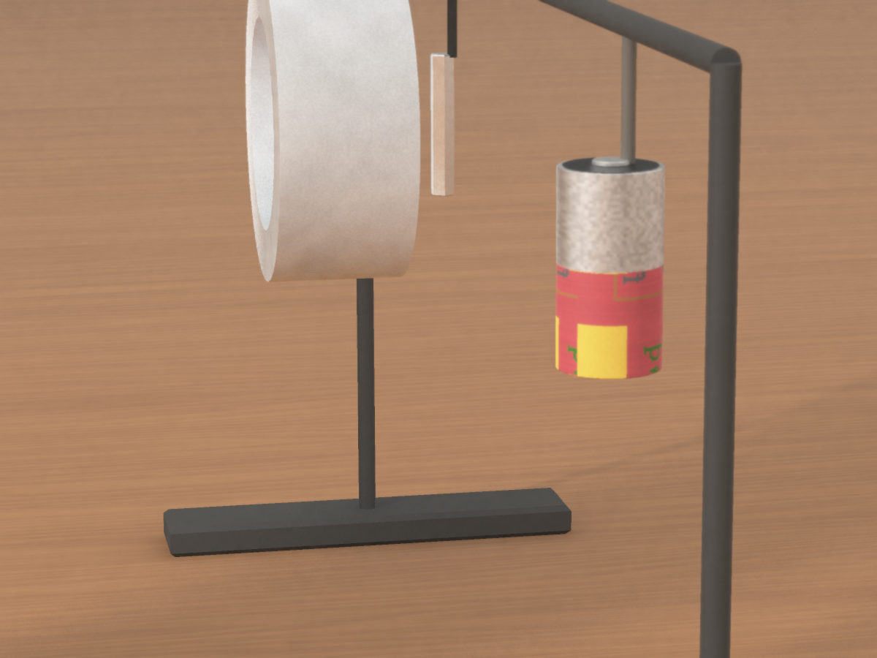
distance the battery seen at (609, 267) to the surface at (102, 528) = 49 centimetres
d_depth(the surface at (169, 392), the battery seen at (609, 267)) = 67 centimetres
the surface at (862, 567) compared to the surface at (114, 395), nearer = the surface at (862, 567)
